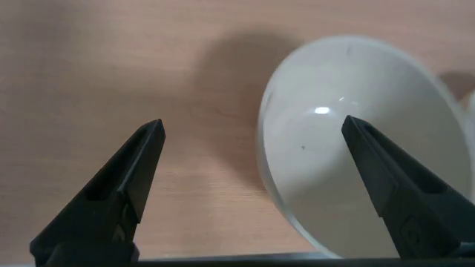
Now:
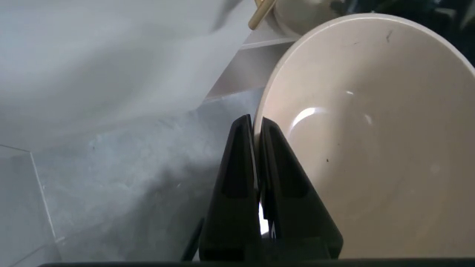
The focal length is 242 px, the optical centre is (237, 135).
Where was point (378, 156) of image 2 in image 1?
out of view
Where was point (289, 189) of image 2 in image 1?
on the gripper
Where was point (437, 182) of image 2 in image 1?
out of view
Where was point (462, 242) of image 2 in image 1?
out of view
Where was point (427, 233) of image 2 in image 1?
out of view
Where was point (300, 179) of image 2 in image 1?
on the gripper
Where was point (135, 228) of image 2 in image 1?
out of view
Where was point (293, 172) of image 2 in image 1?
on the gripper
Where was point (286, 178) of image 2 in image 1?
on the gripper
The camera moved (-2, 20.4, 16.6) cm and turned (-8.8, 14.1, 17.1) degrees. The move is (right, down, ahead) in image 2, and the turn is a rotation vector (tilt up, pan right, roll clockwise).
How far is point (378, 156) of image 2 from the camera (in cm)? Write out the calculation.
In image 1: out of view, so can't triangulate
Depth ≈ 17.1 cm
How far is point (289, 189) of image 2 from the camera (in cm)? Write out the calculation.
In image 1: it moves with the camera, so can't triangulate
Depth ≈ 8.2 cm
